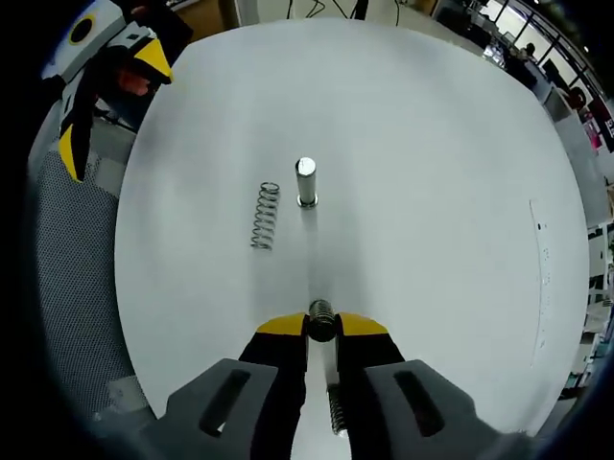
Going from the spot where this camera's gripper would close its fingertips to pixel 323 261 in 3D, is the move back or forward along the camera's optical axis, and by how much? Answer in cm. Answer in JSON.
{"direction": "forward", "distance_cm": 2.7}

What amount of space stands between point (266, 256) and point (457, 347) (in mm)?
199

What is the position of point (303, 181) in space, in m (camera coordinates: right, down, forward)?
(-0.007, -0.027, 0.115)

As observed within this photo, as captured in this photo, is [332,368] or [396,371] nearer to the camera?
[396,371]

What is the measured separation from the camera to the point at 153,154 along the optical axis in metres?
0.17

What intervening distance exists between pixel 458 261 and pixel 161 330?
0.29 metres

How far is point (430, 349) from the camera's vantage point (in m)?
0.14

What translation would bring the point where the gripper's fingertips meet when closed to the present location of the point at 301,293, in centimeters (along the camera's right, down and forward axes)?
(-1.4, -1.2, 2.1)

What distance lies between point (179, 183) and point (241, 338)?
0.507 ft

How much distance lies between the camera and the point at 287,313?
0.470 ft

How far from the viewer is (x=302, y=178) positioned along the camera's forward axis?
0.367ft

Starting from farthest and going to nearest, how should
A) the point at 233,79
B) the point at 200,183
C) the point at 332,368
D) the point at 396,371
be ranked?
1. the point at 233,79
2. the point at 200,183
3. the point at 332,368
4. the point at 396,371

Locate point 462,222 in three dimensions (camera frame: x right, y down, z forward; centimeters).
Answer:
(14.6, -0.5, 16.2)

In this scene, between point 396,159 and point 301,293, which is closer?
point 301,293

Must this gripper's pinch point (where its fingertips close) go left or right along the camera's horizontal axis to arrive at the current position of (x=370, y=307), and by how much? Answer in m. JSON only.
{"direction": "right", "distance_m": 0.039}

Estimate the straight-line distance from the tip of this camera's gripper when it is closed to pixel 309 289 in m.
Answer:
0.03

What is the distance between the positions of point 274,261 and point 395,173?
5.10 inches

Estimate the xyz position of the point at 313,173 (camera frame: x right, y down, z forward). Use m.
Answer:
(-0.001, -0.030, 0.109)

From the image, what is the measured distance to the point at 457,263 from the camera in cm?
15.3

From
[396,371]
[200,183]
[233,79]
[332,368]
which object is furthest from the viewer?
[233,79]

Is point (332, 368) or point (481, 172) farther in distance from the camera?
point (481, 172)

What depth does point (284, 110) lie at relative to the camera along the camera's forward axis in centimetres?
18.5

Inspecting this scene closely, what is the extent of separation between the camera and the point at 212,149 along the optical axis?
0.572 feet

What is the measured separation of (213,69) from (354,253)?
0.32 meters

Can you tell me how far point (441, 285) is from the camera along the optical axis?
0.15 meters

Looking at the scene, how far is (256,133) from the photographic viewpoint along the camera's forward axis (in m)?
0.18

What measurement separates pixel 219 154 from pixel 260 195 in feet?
0.22
